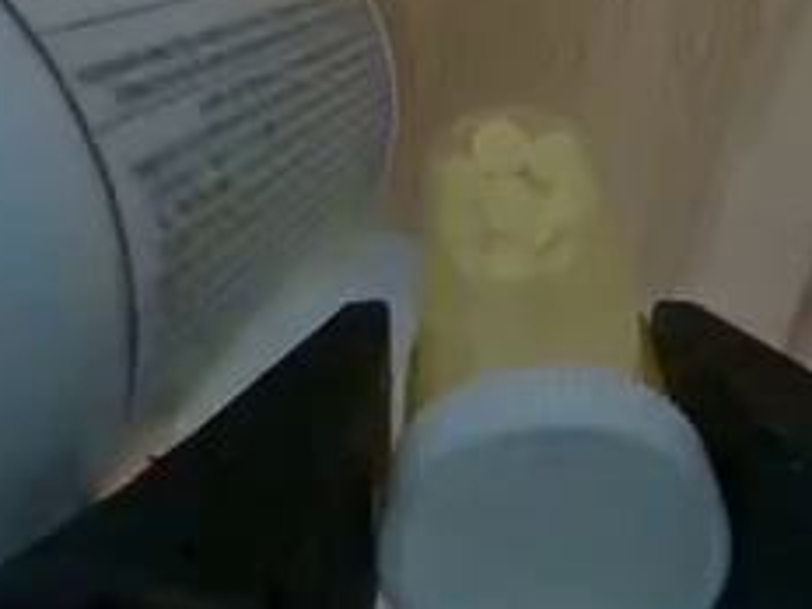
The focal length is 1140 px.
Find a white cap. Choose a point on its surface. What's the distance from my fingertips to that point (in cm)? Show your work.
Where the fingertips would meet: pixel (536, 366), depth ~ 11.0 cm
White cap: pixel (551, 540), depth ~ 7.8 cm
Forward = object depth - fingertip depth = 7.8 - 11.0 = -3.2 cm
Right of the fingertips ~ -0.2 cm
Down from the fingertips ~ 0.7 cm
Distance = sqrt(forward**2 + right**2 + down**2) = sqrt((-3.2)**2 + (-0.2)**2 + 0.7**2) = 3.3 cm
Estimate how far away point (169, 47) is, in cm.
9.4
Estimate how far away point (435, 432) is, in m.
0.077
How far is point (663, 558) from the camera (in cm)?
7.8
